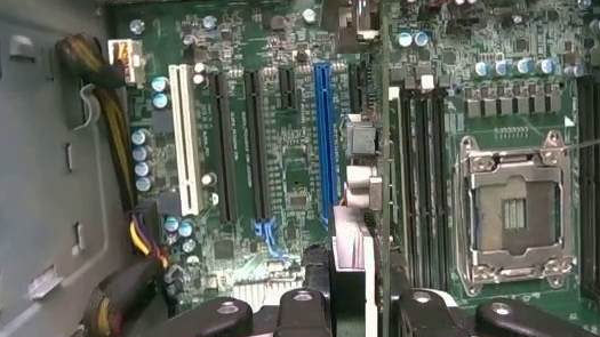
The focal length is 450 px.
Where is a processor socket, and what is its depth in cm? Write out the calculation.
Location: (514, 229)
Endpoints: (510, 150), (516, 280)
Size in pixels = √((516 − 510)² + (280 − 150)²) = 130 px
Physical size ≈ 8.3 cm
Distance = focal length × physical size ÷ size in pixels = 450 × 8.3 ÷ 130 = 28.7 cm
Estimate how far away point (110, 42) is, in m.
0.237
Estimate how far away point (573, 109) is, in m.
0.280
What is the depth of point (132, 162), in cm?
25.8
